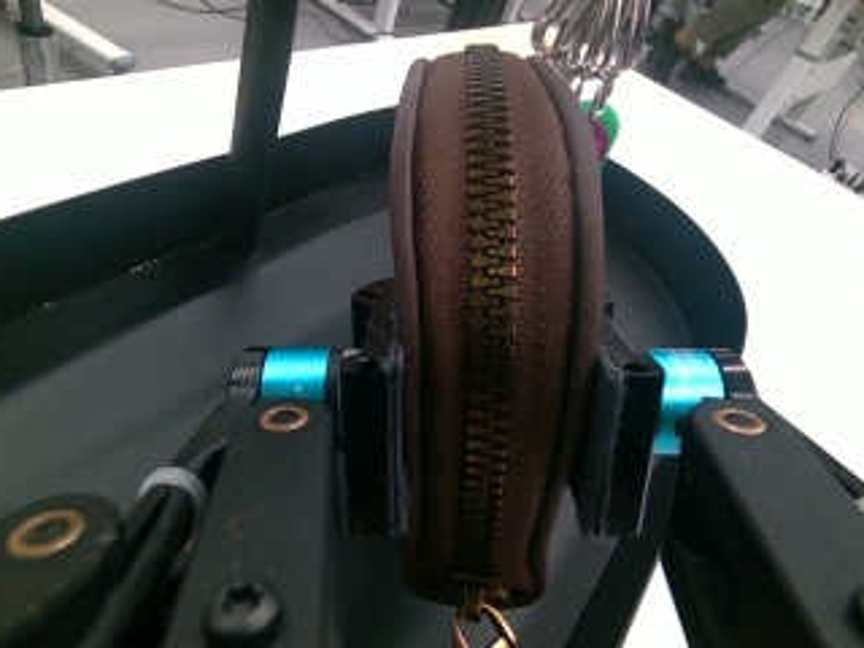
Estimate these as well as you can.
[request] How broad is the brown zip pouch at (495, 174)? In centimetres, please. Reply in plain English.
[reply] The estimated width of the brown zip pouch at (495, 174) is 2.8 cm.
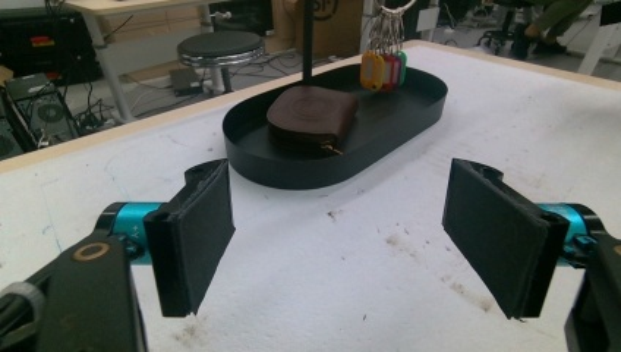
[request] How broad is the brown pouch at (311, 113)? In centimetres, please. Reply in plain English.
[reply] The estimated width of the brown pouch at (311, 113) is 8.8 cm.
